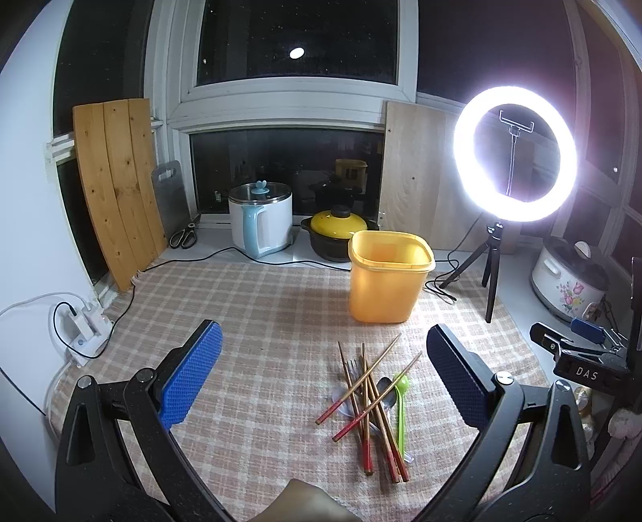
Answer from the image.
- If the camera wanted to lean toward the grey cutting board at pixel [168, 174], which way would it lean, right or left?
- Left
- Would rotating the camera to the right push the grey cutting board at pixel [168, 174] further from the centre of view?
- Yes
